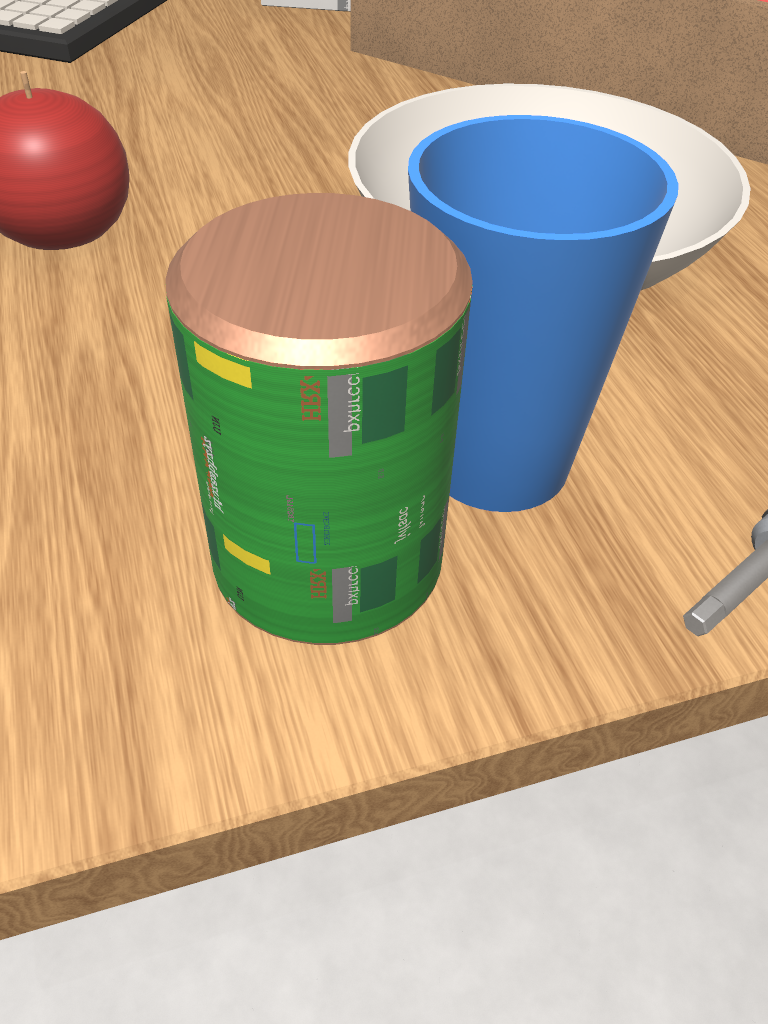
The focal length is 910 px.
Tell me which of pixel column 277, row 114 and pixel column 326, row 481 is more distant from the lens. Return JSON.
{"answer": "pixel column 277, row 114"}

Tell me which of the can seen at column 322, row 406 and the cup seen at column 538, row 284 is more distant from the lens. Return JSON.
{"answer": "cup"}

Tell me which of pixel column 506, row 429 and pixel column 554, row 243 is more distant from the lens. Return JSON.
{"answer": "pixel column 506, row 429"}

